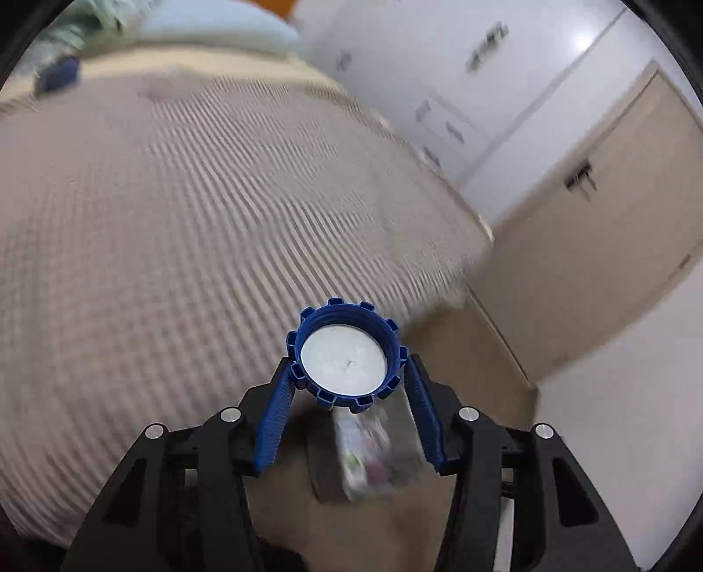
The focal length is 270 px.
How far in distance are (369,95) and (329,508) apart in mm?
2041

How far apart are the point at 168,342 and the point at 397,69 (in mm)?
1837

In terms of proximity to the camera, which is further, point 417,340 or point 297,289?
point 417,340

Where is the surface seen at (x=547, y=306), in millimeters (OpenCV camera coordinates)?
(1059, 54, 1162)

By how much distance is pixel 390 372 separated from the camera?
0.123 meters

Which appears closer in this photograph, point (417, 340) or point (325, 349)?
point (325, 349)

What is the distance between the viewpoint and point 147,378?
0.119 m

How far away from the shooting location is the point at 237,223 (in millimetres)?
223

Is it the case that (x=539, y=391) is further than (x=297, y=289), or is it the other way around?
(x=539, y=391)

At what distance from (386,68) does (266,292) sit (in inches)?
71.24

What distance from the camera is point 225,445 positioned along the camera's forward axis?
0.064 m

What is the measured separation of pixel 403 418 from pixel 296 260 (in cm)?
51.9

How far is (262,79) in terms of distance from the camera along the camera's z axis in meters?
0.592

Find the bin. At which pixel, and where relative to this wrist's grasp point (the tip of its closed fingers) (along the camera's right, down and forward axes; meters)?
[364,452], offset (0.036, 0.310, 0.398)

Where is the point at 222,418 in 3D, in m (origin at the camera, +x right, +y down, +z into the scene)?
(-0.041, 0.040, 0.076)

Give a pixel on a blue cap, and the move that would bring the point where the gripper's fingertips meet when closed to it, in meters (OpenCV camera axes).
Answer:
(345, 357), offset (-0.001, -0.005, -0.001)

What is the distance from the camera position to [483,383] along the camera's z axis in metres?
1.129

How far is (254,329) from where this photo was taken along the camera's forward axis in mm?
178

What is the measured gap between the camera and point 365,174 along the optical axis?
46.6 cm
